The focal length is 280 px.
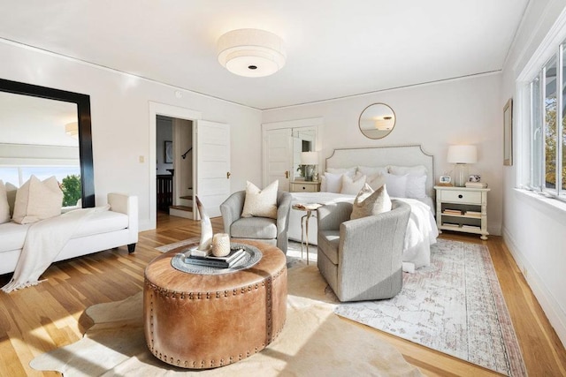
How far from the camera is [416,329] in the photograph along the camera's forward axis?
5.94ft

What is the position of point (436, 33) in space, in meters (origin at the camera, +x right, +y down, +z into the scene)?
(1.70, -1.71, 3.07)

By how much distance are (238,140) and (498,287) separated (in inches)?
209

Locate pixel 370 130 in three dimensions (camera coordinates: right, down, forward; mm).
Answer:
(1718, -1139, 5426)

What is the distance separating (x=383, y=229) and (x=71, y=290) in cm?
271

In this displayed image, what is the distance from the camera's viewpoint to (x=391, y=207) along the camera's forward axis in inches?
95.3

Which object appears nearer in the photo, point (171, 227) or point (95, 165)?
point (95, 165)

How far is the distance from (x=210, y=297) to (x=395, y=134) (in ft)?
15.6

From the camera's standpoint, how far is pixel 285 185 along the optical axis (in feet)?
21.9

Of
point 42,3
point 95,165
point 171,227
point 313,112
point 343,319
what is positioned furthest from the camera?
point 313,112

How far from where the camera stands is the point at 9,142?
329cm

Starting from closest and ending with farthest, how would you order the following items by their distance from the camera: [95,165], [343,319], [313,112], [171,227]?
[343,319] → [95,165] → [171,227] → [313,112]

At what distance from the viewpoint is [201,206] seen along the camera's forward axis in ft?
6.17

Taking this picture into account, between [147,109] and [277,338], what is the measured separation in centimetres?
429

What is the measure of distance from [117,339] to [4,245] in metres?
1.70

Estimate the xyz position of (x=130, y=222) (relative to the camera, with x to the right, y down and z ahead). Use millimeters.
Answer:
(-1906, 431, 3473)

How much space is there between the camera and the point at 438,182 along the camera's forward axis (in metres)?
4.72

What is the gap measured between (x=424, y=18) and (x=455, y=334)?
2825mm

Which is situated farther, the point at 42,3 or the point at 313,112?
the point at 313,112

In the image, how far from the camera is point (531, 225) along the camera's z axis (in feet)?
8.34

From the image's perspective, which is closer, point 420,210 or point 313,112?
point 420,210

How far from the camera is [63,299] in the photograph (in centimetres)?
229

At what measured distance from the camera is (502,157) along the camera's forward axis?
4207mm
